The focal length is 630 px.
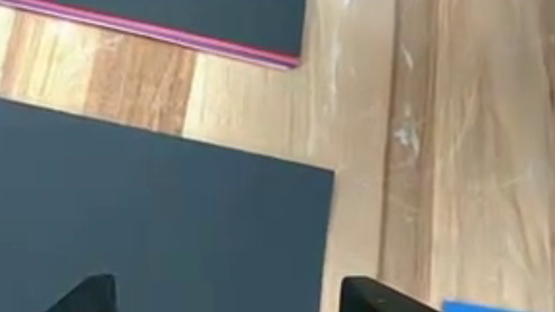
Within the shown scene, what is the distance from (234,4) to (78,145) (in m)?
0.078

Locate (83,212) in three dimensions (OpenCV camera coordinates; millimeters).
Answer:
(-58, 17, 181)

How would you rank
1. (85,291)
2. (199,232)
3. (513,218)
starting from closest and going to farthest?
1. (85,291)
2. (199,232)
3. (513,218)

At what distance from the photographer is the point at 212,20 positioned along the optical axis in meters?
0.222

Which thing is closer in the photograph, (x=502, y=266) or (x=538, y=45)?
(x=502, y=266)

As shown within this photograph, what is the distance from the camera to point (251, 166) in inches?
8.04

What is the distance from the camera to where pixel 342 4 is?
0.792ft

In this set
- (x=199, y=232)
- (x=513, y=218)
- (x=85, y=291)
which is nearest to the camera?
(x=85, y=291)

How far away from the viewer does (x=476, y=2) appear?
262 millimetres

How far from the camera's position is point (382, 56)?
0.238m

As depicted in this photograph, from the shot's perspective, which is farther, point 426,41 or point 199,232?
point 426,41

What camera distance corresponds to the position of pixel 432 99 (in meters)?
0.237

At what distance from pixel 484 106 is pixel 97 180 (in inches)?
5.62

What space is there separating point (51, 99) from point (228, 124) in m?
0.058

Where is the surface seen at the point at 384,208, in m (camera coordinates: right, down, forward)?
(0.034, 0.018, 0.213)

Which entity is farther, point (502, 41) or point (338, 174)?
point (502, 41)

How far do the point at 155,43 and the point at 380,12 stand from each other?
3.43 inches

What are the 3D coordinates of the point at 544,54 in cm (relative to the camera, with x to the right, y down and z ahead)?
(10.1, -3.8, 26.1)

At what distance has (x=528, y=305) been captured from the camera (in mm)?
216

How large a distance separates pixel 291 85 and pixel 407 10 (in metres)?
0.060

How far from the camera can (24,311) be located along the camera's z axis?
16.5cm

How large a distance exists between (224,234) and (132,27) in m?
0.077

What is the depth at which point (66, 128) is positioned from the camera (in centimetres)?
19.0
